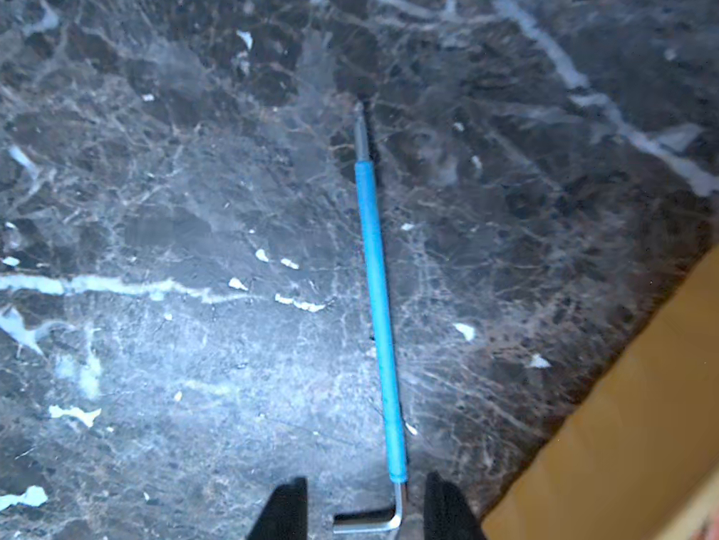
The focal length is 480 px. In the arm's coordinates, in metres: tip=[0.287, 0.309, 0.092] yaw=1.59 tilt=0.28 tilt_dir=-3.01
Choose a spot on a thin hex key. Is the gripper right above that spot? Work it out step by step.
Thin hex key: at (378, 307)
Where the gripper would land: (369, 334)
Error right in the picture ≈ 0.002 m
Error up in the picture ≈ 0.010 m
Picture right, in the arm's axes = (cos(yaw), sin(yaw)) = (cos(1.59), sin(1.59)) = (-0.019, 1.000)
Picture up, in the arm's axes = (-sin(yaw), cos(yaw)) = (-1.000, -0.019)
Move = error right · picture right + error up · picture up = 0.002 · (-0.019, 1.000) + 0.010 · (-1.000, -0.019) = (-0.010, 0.002) m
Target = tip + move = (0.287, 0.309) + (-0.010, 0.002) = (0.277, 0.311) m
Length of the move = √((-0.010)² + 0.002²) = 0.010 m
Lined up (within 0.02 m)? 0.010 < 0.02, so yes
